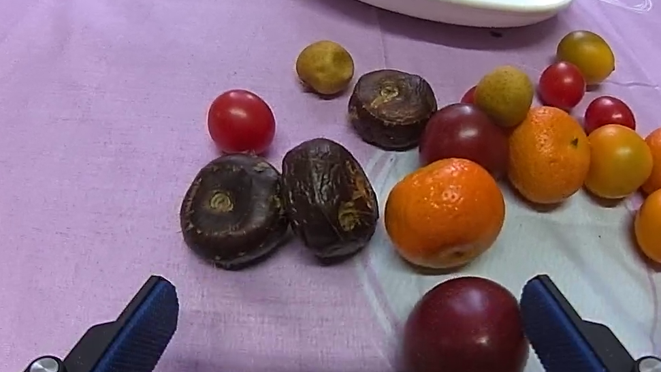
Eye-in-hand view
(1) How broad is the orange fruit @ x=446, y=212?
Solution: 1.6 inches wide.
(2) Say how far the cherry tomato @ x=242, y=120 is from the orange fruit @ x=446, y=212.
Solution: Estimated: 3.6 inches.
